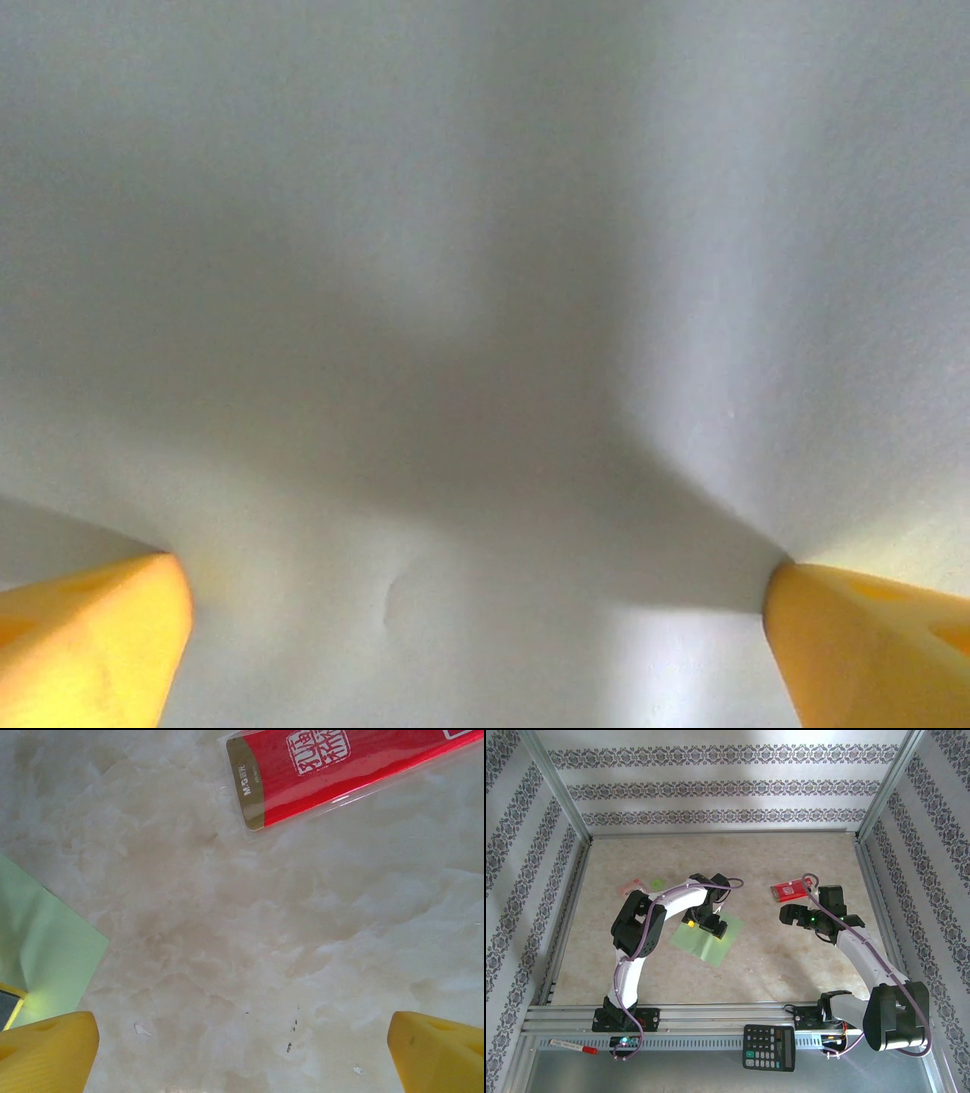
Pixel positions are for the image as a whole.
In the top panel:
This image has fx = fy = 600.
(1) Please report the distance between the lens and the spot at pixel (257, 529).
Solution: 8.5 centimetres
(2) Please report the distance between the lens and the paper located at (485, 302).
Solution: 6.6 centimetres
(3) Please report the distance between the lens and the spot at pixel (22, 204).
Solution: 6.2 centimetres
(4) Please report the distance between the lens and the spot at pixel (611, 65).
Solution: 5.4 centimetres
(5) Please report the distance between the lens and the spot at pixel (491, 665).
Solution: 10.0 centimetres
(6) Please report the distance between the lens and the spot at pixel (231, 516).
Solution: 8.4 centimetres
